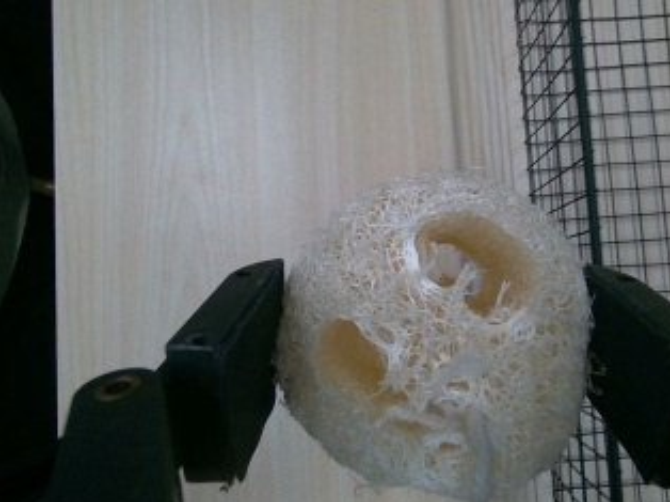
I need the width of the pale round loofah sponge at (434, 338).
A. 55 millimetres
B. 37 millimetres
A
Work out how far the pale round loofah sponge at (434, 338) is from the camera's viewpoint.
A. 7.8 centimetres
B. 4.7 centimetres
A
